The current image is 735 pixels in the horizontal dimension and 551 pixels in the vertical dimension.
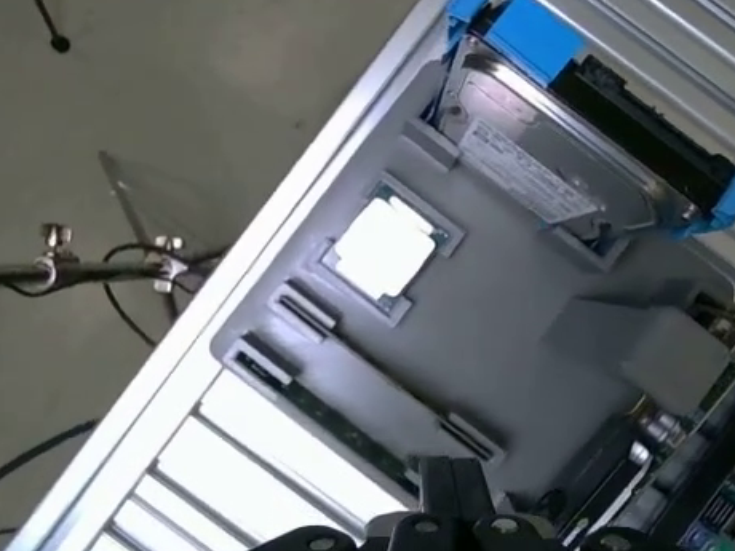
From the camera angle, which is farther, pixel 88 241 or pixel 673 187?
pixel 88 241

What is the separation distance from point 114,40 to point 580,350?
124.4 centimetres

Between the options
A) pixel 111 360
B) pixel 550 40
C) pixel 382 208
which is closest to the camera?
pixel 550 40

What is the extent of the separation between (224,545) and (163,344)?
0.382 feet

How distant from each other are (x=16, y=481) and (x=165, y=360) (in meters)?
1.104

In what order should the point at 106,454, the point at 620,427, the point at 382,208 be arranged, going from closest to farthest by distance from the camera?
the point at 620,427, the point at 382,208, the point at 106,454

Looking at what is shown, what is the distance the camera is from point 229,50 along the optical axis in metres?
1.237

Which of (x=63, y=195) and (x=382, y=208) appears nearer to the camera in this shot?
(x=382, y=208)

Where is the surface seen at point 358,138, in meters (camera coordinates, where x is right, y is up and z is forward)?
(-0.005, 0.079, 0.357)

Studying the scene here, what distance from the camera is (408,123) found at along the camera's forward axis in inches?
12.35

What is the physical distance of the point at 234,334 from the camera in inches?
13.78

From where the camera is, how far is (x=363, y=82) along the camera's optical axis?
0.355 metres

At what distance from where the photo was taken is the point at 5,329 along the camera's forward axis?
124.3cm

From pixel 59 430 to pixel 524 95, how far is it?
4.148ft

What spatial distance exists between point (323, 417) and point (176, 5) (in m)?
1.156

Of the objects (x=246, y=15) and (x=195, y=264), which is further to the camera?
(x=246, y=15)

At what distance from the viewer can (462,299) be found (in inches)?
13.61

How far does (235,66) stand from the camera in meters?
1.235

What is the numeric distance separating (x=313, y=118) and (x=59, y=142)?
19.74 inches

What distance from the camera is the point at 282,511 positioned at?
35.9 centimetres

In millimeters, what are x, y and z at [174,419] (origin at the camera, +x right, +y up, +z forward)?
(-107, -80, 360)

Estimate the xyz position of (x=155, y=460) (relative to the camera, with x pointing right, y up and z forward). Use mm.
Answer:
(-118, -103, 362)

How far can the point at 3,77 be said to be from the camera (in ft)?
4.117
